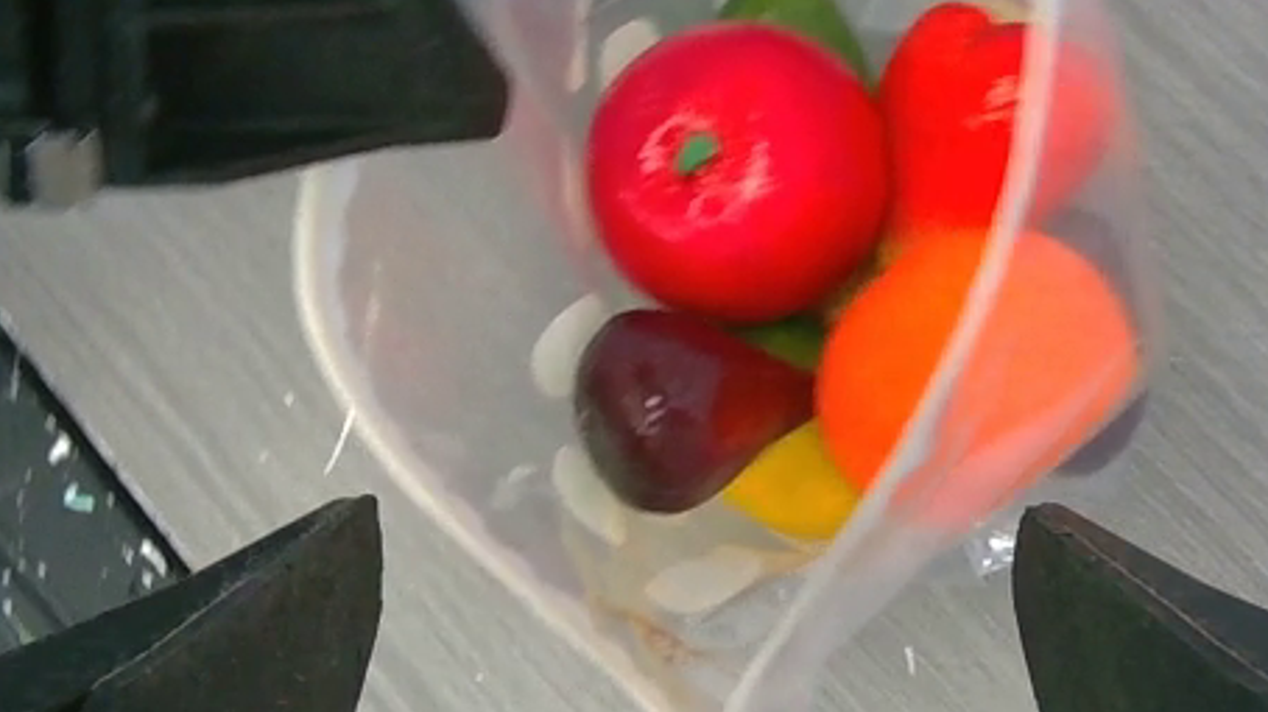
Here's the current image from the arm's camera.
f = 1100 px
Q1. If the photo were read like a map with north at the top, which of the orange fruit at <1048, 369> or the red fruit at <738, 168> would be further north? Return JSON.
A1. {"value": "the red fruit"}

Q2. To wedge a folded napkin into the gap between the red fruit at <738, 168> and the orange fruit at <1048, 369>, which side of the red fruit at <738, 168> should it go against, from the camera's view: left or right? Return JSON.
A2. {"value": "right"}

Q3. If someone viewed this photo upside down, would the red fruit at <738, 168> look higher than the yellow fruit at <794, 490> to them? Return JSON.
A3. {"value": "no"}

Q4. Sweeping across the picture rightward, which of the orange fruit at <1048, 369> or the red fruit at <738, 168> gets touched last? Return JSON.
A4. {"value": "the orange fruit"}

